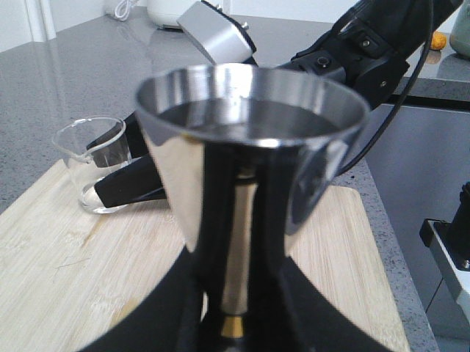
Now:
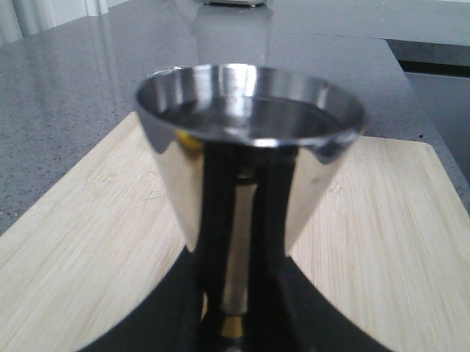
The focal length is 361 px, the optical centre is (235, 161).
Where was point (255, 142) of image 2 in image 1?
moved
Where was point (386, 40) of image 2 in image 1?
hidden
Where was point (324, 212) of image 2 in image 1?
hidden
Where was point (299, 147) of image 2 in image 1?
moved
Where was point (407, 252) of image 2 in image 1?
hidden
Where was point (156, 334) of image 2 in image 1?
on the gripper
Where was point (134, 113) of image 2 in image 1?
[62, 160]
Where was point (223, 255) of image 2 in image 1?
on the gripper
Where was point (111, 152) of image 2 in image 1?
[30, 209]
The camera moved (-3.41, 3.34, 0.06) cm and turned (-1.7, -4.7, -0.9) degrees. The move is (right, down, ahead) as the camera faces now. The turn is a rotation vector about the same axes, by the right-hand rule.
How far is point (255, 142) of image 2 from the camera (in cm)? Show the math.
Same point in image 1: it moved, so can't triangulate
Depth by eye ≈ 5.7 cm
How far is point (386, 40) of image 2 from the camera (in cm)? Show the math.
Same point in image 1: hidden, so can't triangulate
Depth by eye ≈ 71.9 cm
